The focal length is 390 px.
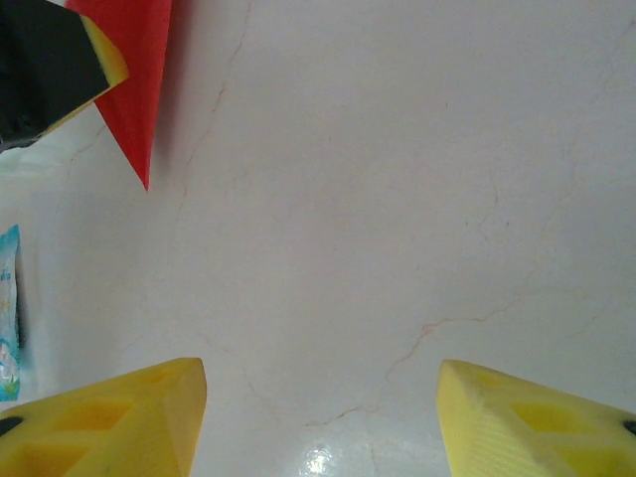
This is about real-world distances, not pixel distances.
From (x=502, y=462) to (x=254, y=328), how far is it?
15.8 centimetres

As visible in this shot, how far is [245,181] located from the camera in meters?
0.208

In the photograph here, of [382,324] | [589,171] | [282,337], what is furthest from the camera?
[282,337]

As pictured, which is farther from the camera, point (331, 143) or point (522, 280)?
point (331, 143)

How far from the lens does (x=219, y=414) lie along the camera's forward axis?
0.226 m

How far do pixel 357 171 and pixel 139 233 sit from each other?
17.4 centimetres

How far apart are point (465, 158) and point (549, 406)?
0.095m

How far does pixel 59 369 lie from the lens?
0.354 meters

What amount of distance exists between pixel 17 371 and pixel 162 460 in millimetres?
424

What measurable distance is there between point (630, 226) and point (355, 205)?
95 millimetres

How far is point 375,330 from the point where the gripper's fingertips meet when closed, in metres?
0.076

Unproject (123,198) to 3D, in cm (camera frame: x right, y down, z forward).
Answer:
(-13.9, -2.9, 28.0)

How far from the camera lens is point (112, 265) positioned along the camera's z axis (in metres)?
0.292

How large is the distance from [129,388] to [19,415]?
0.67 inches

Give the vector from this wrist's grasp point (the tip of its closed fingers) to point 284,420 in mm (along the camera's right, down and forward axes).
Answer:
(-17, 59, 103)

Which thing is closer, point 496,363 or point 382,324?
point 496,363

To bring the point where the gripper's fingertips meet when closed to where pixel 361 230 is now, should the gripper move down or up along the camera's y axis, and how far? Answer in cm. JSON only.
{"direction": "up", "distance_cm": 3.7}

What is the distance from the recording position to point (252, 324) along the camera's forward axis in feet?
0.683

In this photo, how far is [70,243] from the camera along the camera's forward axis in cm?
33.4

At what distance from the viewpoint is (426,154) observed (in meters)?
0.151

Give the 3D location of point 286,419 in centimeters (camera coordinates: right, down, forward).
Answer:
(-1.5, 9.2, 19.6)

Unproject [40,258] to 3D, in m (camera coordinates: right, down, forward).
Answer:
(-0.265, 0.019, 0.371)

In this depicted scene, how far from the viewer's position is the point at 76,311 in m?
0.331

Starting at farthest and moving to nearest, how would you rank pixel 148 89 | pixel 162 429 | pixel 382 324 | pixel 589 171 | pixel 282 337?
pixel 148 89
pixel 282 337
pixel 382 324
pixel 589 171
pixel 162 429

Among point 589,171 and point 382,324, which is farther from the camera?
point 382,324

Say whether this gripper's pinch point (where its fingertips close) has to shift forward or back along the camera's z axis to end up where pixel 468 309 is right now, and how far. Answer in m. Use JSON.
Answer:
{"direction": "forward", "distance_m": 0.050}

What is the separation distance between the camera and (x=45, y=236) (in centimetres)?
36.4
